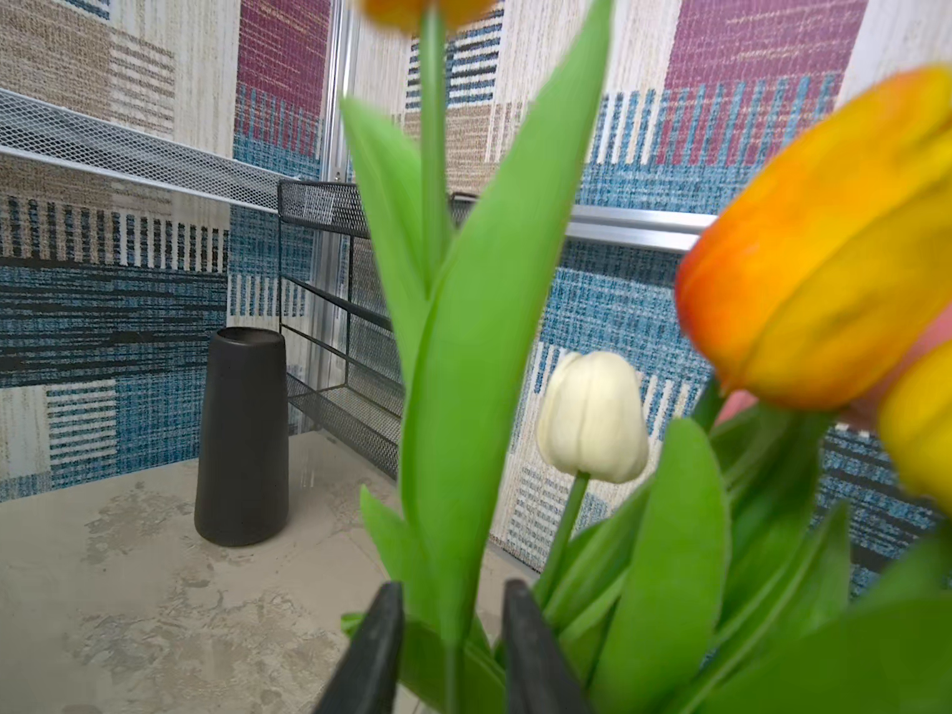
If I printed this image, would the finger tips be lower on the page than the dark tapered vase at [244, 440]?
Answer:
Yes.
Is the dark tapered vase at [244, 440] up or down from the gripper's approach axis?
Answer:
For pointing at the dark tapered vase at [244, 440], the required vertical shift in gripper coordinates is down.
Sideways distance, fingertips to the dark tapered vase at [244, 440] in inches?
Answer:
The left/right displacement of the dark tapered vase at [244, 440] relative to the tool tip is 8.3 in to the left.
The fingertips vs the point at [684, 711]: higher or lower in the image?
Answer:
The fingertips are higher in the image.
